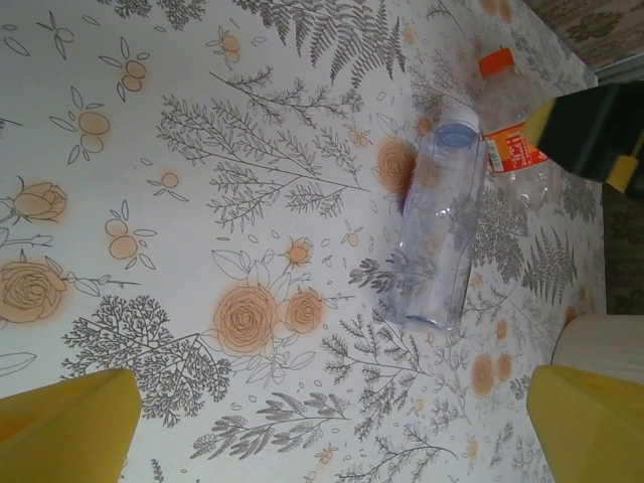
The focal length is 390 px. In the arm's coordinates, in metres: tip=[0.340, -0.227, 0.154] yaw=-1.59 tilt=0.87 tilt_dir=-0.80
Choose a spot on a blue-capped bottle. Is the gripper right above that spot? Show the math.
Blue-capped bottle: at (433, 256)
Spot straight below the gripper: (161, 336)
Error right in the picture ≈ 0.172 m
Error up in the picture ≈ 0.045 m
Picture right, in the arm's axes = (cos(yaw), sin(yaw)) = (cos(-1.59), sin(-1.59)) = (-0.019, -1.000)
Picture up, in the arm's axes = (-sin(yaw), cos(yaw)) = (1.000, -0.019)
Move = error right × picture right + error up × picture up = 0.172 × (-0.019, -1.000) + 0.045 × (1.000, -0.019) = (0.042, -0.173) m
Target = tip + move = (0.340, -0.227) + (0.042, -0.173) = (0.382, -0.400) m
Length of the move = √(0.042² + (-0.173)²) = 0.178 m
Lined up (within 0.02 m)? 0.178 ≥ 0.02, so no
